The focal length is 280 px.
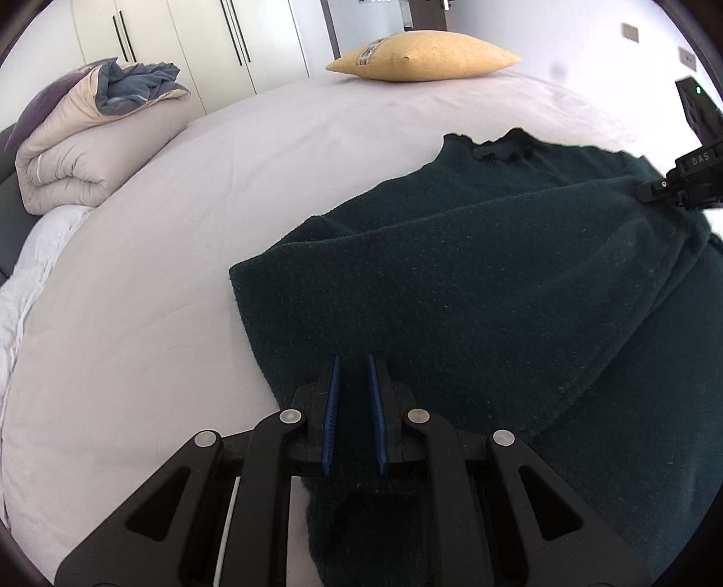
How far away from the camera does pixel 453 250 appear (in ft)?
0.502

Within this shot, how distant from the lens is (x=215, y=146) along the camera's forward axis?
48.4cm

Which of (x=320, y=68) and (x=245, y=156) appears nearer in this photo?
(x=245, y=156)

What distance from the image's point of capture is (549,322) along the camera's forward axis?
117mm

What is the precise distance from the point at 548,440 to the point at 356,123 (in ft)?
1.512

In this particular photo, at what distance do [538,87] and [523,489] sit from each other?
880 mm

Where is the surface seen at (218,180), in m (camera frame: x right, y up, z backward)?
(-0.200, 0.166, -0.351)

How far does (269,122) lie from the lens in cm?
50.3

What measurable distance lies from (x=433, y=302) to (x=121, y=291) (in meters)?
0.318

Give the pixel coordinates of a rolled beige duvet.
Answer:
(91, 144)

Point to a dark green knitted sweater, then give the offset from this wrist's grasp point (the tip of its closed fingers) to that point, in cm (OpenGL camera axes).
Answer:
(452,280), offset (5.2, 4.2, -1.2)

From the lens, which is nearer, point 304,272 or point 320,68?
point 304,272

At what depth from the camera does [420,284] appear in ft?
0.478

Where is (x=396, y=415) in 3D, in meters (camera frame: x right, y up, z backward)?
(0.012, -0.038, -0.080)

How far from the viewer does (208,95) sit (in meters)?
1.581

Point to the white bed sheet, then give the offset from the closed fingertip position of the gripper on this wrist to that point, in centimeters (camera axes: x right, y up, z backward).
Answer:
(158, 270), offset (-20.9, 5.9, -11.2)

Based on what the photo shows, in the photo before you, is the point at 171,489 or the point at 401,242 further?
the point at 401,242

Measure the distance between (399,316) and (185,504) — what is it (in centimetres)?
12.3

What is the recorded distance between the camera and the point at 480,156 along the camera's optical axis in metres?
0.242

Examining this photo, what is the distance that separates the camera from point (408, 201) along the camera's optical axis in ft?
0.690

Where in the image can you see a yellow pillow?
[420,56]
